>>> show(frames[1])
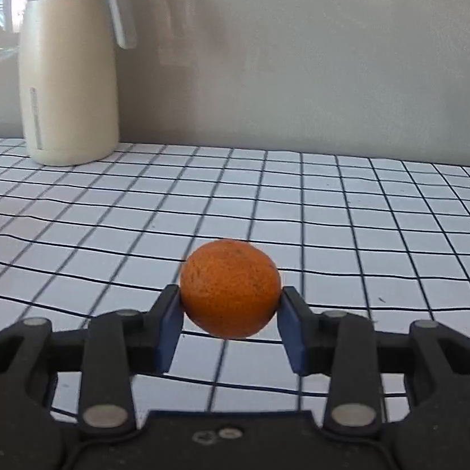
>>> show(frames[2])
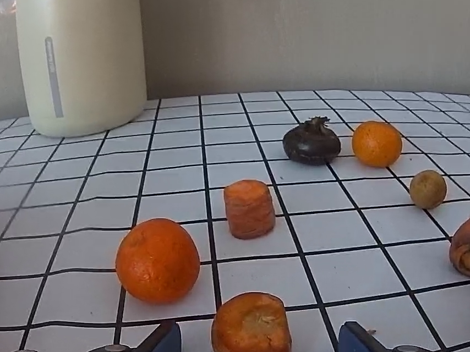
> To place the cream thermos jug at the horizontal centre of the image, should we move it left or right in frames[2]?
right
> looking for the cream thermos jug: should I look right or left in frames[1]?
left
